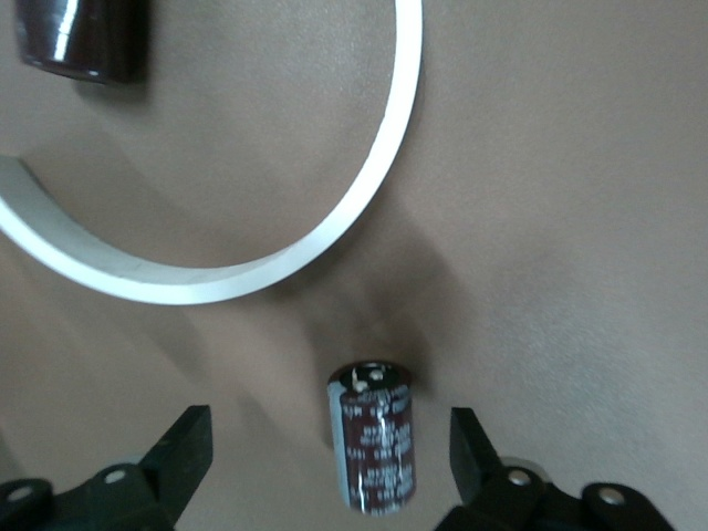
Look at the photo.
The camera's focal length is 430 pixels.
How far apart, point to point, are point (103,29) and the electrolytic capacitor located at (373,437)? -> Around 6.3 inches.
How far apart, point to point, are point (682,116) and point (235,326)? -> Around 6.8 inches.
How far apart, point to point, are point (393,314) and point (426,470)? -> Around 2.8 inches.
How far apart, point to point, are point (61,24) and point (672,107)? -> Around 7.6 inches.
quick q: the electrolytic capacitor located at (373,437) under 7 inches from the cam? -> Yes.
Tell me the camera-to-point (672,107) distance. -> Around 5.5 inches.
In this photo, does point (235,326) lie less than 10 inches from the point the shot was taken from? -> Yes.
